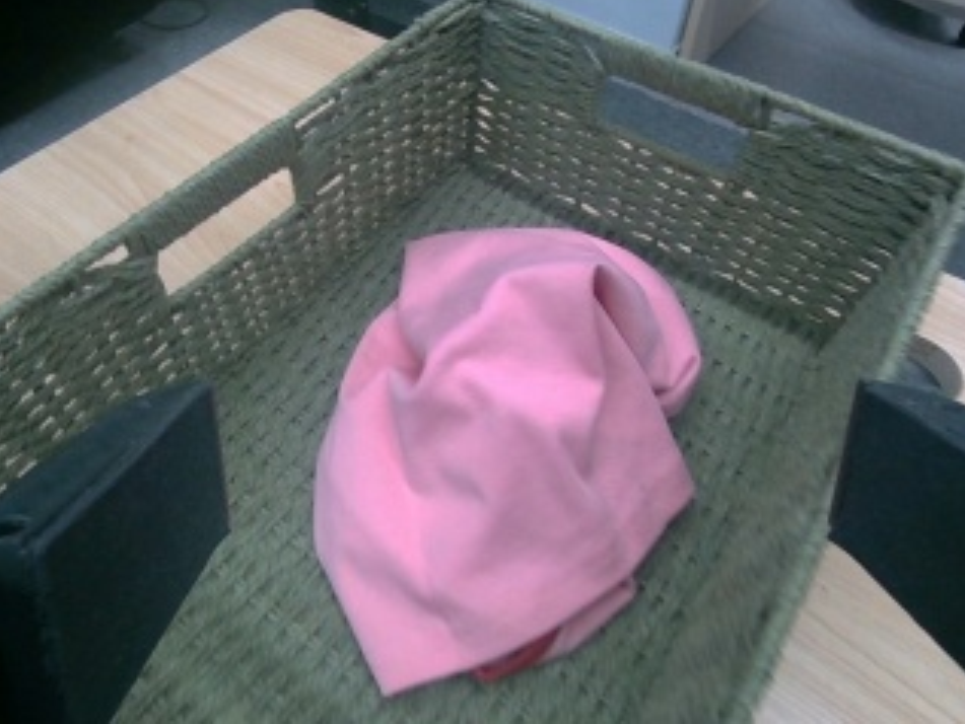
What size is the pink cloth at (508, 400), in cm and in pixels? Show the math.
True size ≈ 20.9 cm
Edges: (494, 676), (517, 229)
Apparent size = √((517 - 494)² + (676 - 229)²) = 448 px
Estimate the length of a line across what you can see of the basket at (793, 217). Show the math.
True size ≈ 25.9 cm
Edges: (71, 260), (821, 549)
Apparent size = √((821 - 71)² + (549 - 260)²) = 804 px
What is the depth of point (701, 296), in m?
0.377
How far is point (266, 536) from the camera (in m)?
0.297
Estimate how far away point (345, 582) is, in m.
0.270
